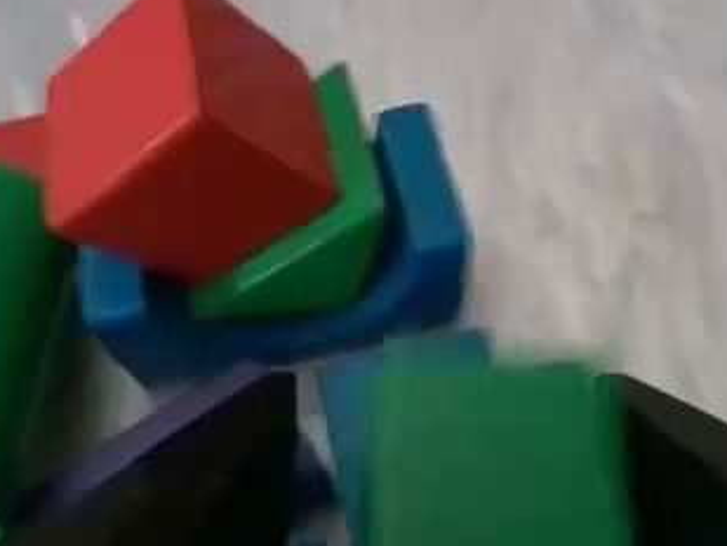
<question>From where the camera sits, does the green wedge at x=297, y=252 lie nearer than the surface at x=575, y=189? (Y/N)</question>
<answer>Y.</answer>
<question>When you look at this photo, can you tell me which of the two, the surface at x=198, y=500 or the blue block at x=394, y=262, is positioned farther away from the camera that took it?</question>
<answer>The blue block at x=394, y=262.</answer>
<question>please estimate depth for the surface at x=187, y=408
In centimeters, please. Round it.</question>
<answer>Approx. 12 centimeters.</answer>
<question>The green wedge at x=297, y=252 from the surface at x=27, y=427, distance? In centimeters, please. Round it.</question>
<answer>Approx. 5 centimeters.</answer>
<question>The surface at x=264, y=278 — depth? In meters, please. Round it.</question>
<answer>Approx. 0.11 meters.</answer>
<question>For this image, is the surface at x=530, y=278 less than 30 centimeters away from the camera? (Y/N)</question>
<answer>Y.</answer>
